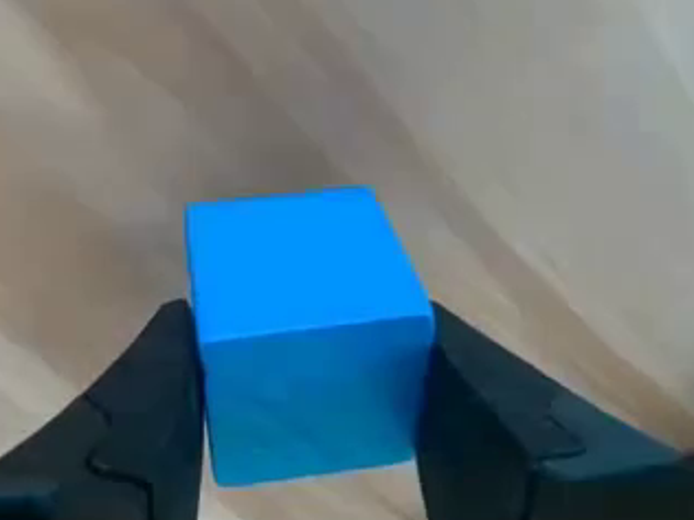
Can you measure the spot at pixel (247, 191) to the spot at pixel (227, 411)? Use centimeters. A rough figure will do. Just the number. 4
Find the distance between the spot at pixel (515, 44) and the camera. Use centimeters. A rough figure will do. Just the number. 12
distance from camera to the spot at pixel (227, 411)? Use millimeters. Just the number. 93
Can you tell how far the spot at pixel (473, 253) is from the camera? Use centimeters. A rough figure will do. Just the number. 14
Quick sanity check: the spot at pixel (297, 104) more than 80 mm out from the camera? Yes
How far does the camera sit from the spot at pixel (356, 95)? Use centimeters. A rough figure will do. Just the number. 12
